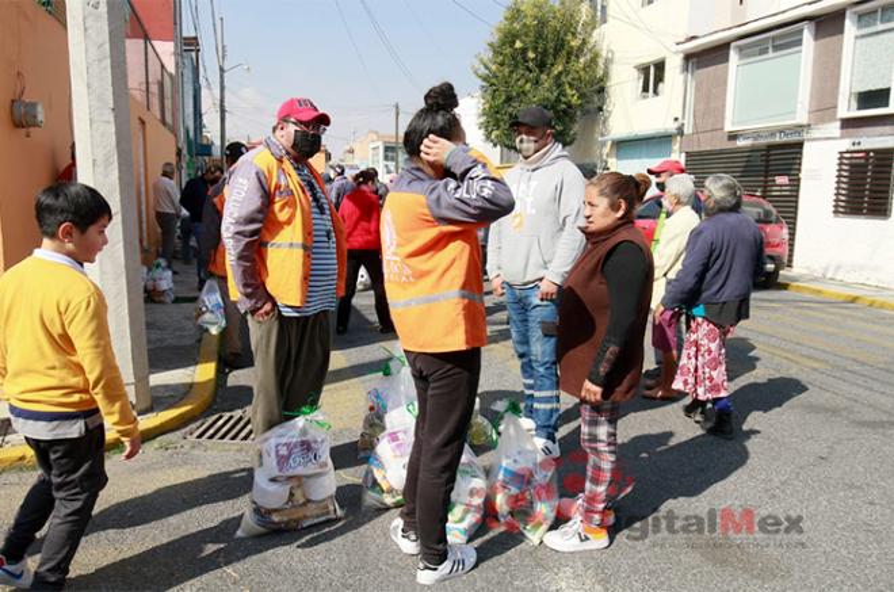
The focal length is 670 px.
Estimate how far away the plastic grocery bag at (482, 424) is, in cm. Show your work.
Endpoints: (480, 398), (470, 444)
Real size: about 30.9 cm
Size in the image = sqrt((480 - 470)^2 + (444 - 398)^2) = 47 px
Depth = focal length * real size / size in the image = 670 * 30.9 / 47 = 440.5 cm
